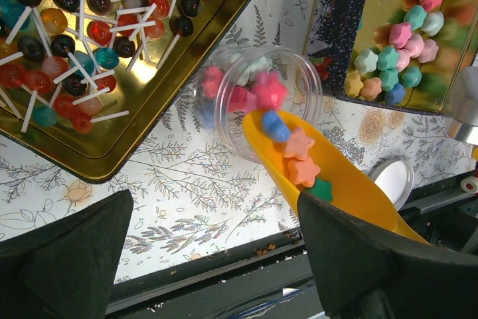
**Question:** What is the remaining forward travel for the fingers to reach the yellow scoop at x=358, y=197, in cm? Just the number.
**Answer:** 3

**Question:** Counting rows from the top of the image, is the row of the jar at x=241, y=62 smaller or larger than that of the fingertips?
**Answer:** smaller

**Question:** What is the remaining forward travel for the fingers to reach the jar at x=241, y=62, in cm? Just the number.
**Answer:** 10

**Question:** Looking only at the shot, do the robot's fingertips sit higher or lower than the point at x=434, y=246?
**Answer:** higher

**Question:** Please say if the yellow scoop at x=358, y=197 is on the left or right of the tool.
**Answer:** right

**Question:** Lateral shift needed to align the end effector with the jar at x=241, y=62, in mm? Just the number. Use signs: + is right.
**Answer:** 19

